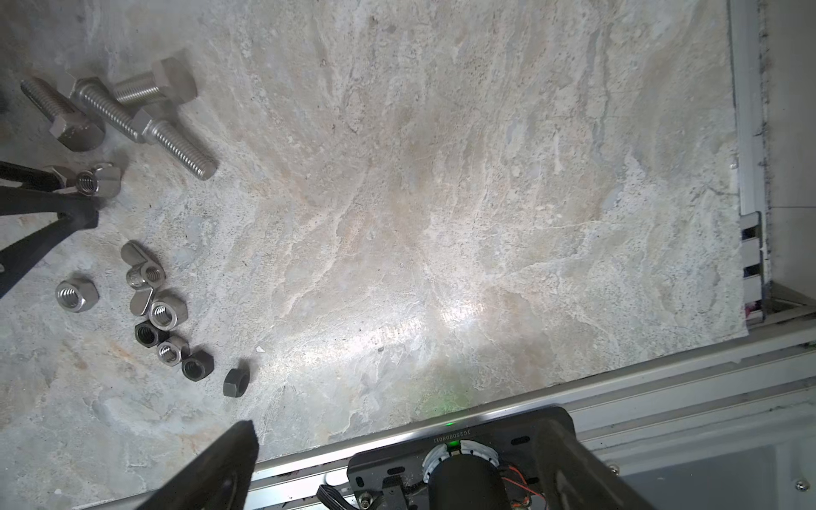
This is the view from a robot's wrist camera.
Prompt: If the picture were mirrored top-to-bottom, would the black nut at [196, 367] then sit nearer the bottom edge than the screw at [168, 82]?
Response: no

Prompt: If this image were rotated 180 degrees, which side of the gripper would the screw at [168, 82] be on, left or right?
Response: right

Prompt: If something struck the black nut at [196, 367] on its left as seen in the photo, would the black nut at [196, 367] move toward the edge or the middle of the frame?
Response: the middle

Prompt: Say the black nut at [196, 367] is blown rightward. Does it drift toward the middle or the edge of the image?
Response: the middle

